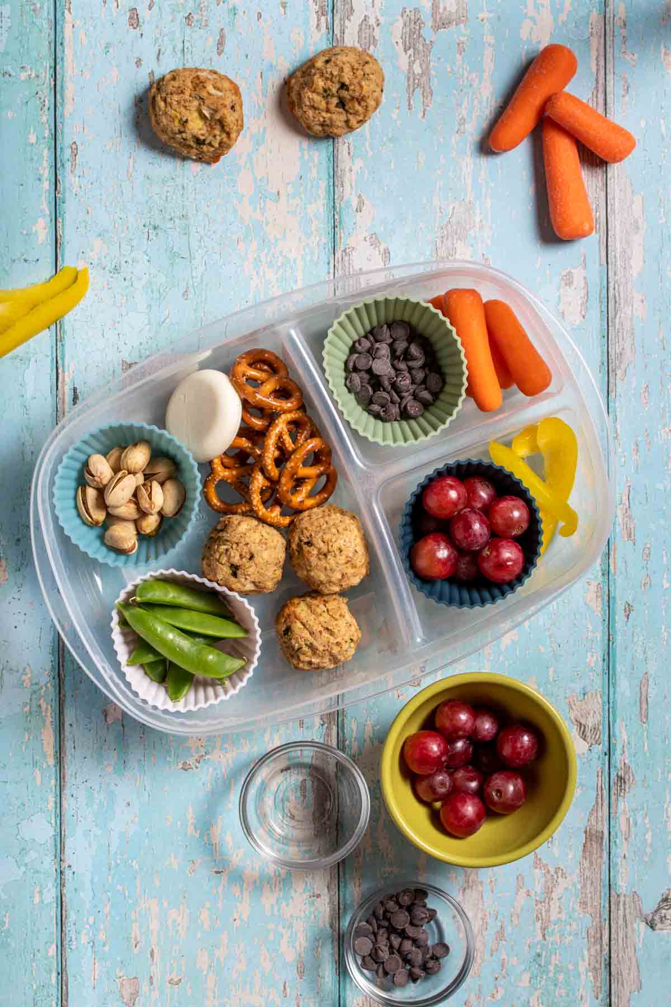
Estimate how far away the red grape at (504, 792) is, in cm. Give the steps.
Endpoints: (504, 770), (504, 815)
Actual size ≈ 2.2 cm
Size in pixels = 815 - 770 = 45 px
Focal length ≈ 1930 px
Distance from the camera = focal length * actual size / size in pixels = 1930 * 2.2 / 45 = 94.4 cm
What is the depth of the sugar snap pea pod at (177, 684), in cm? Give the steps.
Endpoints: (171, 662), (172, 702)
Actual size ≈ 1.9 cm
Size in pixels = sqrt((172 - 171)^2 + (702 - 662)^2) = 40 px
Distance from the camera = focal length * actual size / size in pixels = 1930 * 1.9 / 40 = 91.7 cm
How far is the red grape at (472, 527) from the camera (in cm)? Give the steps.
Endpoints: (469, 507), (469, 553)
Actual size ≈ 2.2 cm
Size in pixels = 553 - 507 = 46 px
Distance from the camera = focal length * actual size / size in pixels = 1930 * 2.2 / 46 = 92.3 cm
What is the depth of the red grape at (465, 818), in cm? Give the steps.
Endpoints: (462, 791), (462, 839)
Actual size ≈ 2.4 cm
Size in pixels = 839 - 791 = 48 px
Distance from the camera = focal length * actual size / size in pixels = 1930 * 2.4 / 48 = 96.5 cm
